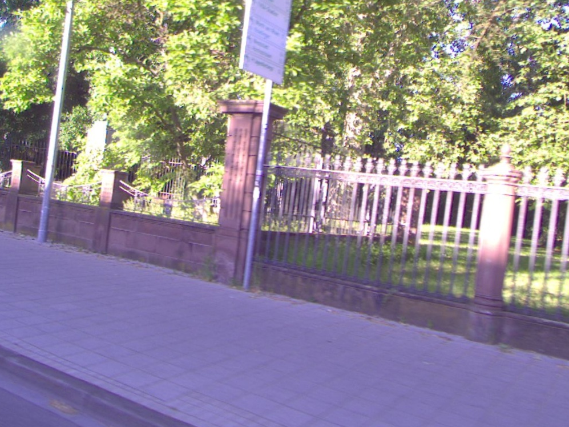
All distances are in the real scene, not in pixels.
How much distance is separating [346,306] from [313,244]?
1974 mm

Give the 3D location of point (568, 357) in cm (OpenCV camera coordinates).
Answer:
(313, 153, 639)

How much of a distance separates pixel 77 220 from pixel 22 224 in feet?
6.02

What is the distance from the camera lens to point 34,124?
37.0m

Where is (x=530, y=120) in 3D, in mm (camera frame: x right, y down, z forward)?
(9559, -3511, 22446)

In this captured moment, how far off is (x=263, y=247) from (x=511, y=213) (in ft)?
13.1

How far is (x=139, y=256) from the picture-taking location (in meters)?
9.95

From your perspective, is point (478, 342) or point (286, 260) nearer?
point (478, 342)

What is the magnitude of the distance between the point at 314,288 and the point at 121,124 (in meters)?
9.00

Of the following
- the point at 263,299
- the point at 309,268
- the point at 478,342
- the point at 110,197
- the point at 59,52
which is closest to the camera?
the point at 478,342

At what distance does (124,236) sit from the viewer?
33.5ft

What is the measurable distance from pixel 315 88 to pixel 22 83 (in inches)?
235

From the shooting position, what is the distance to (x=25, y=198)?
11798 mm

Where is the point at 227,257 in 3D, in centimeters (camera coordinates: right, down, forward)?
(-91, 66, 876)

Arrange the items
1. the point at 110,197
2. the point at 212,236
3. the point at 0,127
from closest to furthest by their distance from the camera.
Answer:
1. the point at 212,236
2. the point at 110,197
3. the point at 0,127

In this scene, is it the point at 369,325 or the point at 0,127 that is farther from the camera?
the point at 0,127

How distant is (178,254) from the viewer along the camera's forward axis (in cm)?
947

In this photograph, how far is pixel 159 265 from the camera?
967cm

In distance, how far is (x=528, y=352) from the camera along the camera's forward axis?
258 inches

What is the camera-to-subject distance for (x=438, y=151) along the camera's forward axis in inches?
859

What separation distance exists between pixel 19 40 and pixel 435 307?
9430 mm

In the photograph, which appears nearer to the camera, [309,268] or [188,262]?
[309,268]

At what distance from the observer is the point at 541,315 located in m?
6.62
